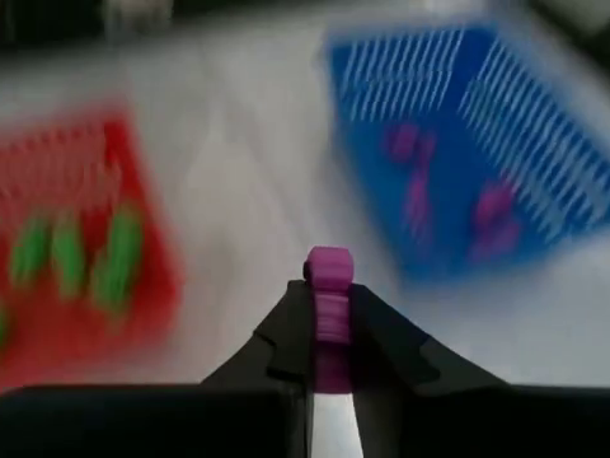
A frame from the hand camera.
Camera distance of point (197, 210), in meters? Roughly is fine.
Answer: 0.24m
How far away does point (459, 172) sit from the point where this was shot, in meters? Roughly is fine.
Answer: 0.27m
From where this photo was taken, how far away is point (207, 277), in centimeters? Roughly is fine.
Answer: 22cm
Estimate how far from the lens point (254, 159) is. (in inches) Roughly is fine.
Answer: 10in
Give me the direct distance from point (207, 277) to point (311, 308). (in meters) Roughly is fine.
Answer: 0.14m
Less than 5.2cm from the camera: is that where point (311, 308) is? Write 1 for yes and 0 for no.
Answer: 0
